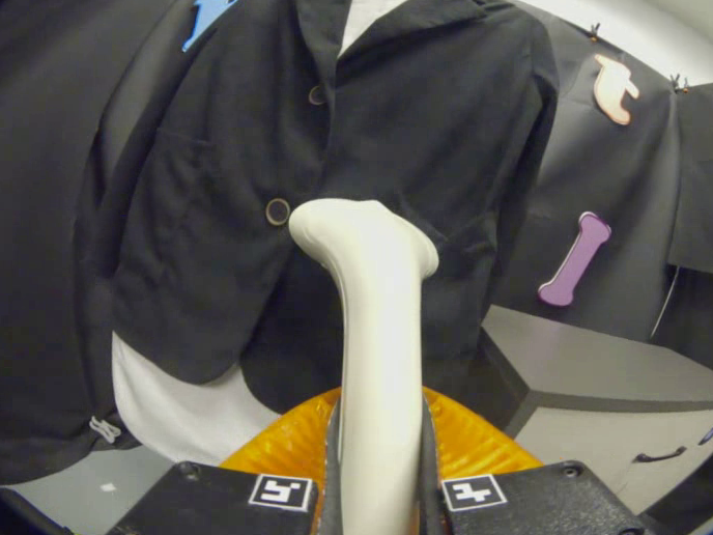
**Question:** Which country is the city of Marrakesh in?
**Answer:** Marrakesh is in Morocco.

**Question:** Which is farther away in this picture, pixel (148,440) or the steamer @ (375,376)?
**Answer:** pixel (148,440)

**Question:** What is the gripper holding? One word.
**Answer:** Steamer

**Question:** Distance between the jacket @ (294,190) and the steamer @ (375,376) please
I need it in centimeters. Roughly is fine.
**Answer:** ~20 centimetres

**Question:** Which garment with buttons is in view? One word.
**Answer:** Jacket

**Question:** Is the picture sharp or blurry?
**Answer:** The picture is fairly clear, though a little soft and grainy.

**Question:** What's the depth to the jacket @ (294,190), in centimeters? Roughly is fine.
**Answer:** ~26 centimetres

